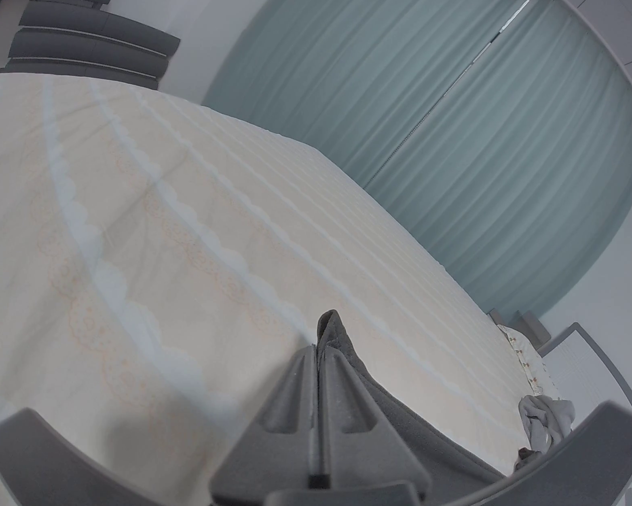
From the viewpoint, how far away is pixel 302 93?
1.241m

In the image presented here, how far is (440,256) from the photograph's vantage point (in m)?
1.274

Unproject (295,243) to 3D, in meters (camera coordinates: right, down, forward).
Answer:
(-0.021, -0.010, 0.222)

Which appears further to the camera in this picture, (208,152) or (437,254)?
(437,254)

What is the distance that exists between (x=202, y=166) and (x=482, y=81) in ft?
5.241

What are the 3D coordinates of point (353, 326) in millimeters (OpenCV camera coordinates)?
(33, 67, 182)

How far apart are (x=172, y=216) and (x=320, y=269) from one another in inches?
5.67

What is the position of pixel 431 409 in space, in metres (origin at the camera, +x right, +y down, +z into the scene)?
(0.110, 0.152, 0.159)

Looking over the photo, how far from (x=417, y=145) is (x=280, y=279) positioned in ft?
4.355

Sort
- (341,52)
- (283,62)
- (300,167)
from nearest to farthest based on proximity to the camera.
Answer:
(300,167), (341,52), (283,62)

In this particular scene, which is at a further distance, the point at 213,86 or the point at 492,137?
the point at 213,86

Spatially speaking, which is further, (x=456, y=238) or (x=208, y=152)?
(x=456, y=238)

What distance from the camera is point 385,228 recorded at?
61.5cm

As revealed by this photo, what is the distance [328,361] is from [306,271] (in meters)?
0.119

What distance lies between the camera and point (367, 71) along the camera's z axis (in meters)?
1.053

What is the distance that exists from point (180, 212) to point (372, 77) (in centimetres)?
149.3

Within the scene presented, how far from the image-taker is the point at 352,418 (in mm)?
55

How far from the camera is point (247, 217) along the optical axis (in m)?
0.199

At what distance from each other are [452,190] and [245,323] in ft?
4.586

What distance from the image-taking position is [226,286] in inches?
5.09

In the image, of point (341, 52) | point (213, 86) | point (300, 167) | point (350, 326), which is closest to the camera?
point (350, 326)

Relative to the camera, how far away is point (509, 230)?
105.0cm

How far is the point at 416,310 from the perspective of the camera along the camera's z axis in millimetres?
306
